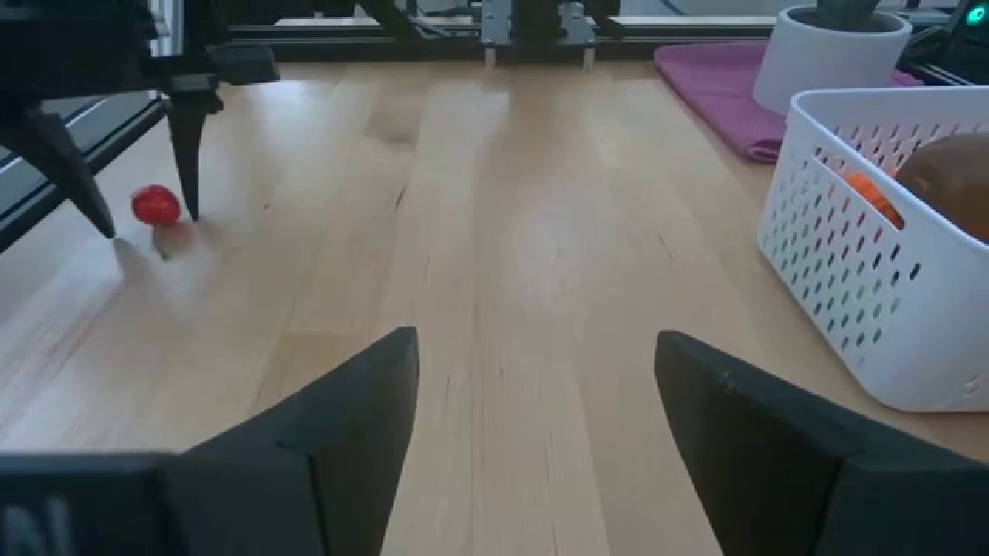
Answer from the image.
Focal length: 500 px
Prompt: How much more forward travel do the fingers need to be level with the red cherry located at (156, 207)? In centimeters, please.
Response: 20.6 centimeters ahead.

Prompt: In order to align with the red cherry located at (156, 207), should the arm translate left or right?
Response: I'd say left.

